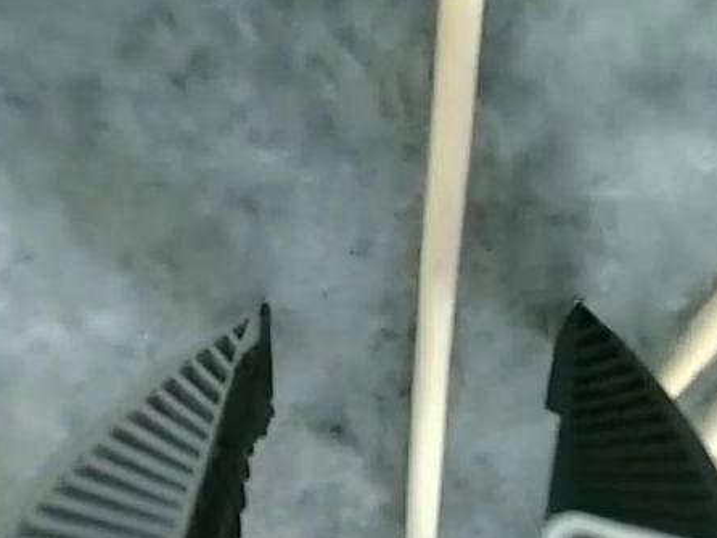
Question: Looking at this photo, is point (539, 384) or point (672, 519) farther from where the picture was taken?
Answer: Point (539, 384) is further away.

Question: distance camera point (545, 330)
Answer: It's roughly 12.6 centimetres from the lens.

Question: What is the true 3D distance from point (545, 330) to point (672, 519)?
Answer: My estimate is 4.5 centimetres.

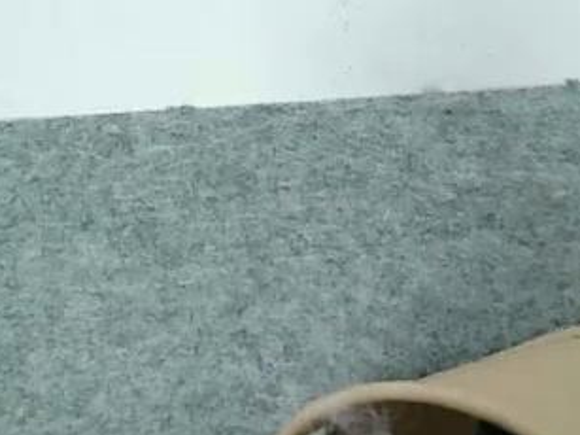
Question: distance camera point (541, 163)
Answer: It's roughly 22.3 centimetres from the lens.

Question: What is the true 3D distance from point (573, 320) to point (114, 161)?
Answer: My estimate is 12.7 centimetres.

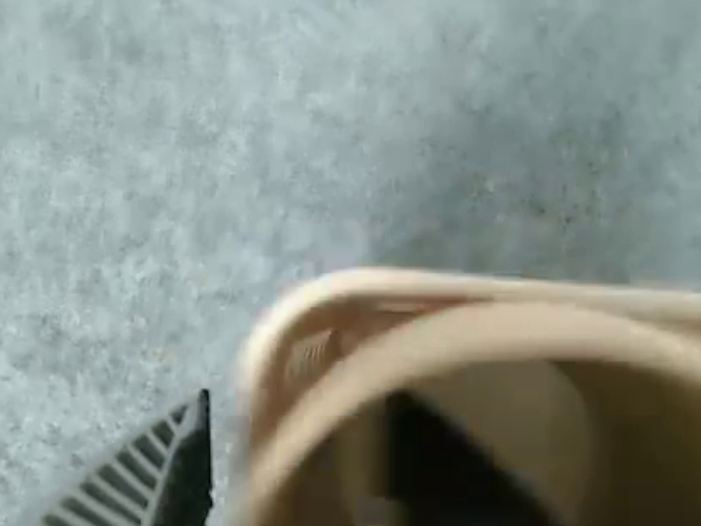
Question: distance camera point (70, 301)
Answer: It's roughly 24.1 centimetres from the lens.

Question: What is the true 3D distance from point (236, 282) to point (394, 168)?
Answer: My estimate is 6.2 centimetres.

